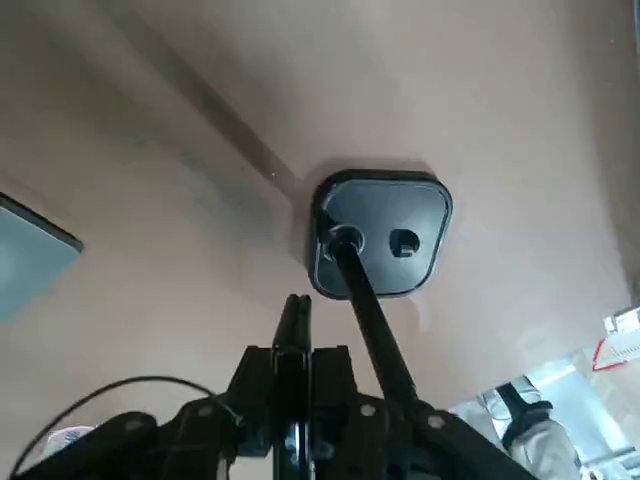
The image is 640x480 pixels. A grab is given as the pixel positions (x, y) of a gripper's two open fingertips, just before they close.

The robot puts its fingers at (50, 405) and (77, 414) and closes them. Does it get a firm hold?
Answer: Yes

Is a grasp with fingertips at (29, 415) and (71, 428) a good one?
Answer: Yes

